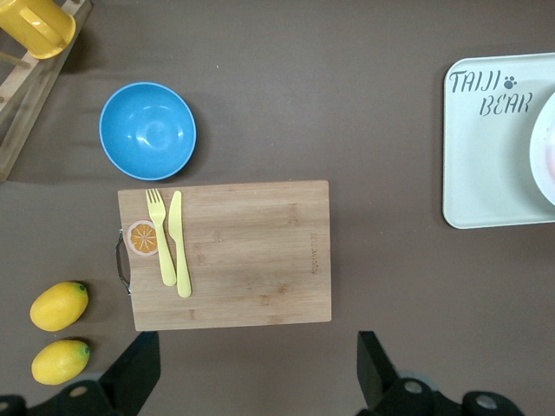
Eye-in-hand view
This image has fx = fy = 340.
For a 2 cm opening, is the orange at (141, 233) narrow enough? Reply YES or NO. NO
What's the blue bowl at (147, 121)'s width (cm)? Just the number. 13.1
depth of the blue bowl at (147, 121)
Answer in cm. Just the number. 49.9
